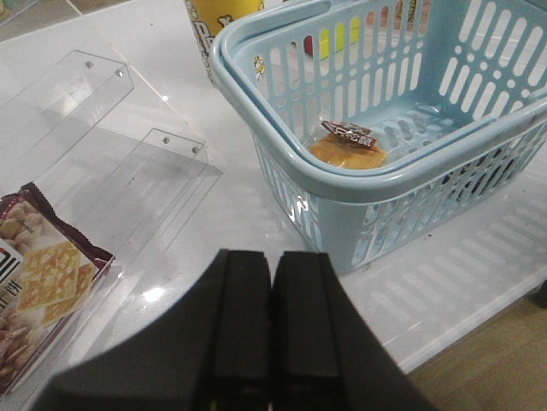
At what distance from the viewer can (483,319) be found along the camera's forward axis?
1.255ft

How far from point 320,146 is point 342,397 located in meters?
0.395

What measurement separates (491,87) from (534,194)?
136mm

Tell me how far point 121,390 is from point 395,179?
0.218m

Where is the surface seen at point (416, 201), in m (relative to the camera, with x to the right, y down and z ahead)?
(0.114, 0.011, 0.337)

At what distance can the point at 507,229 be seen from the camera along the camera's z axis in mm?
440

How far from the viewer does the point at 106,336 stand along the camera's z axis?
397mm

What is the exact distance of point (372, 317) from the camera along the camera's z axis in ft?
1.282

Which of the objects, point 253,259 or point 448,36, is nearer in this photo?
point 253,259

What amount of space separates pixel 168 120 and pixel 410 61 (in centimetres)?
32.4

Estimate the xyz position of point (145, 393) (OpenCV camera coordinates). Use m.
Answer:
(-0.018, 0.029, 0.060)

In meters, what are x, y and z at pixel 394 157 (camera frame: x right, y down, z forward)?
(0.143, -0.036, 0.502)

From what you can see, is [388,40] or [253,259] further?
[388,40]

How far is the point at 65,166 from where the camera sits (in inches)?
21.42

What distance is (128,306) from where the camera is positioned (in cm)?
41.5

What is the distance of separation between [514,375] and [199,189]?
0.973 m

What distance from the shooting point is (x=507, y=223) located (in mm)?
443

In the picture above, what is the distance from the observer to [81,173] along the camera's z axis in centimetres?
53.5

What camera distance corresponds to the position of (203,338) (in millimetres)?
75

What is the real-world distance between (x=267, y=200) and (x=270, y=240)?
5.3 centimetres

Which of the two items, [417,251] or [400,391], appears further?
[417,251]

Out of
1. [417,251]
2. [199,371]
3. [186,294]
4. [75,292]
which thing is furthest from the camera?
[417,251]

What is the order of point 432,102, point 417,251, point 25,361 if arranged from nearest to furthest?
point 25,361 → point 417,251 → point 432,102
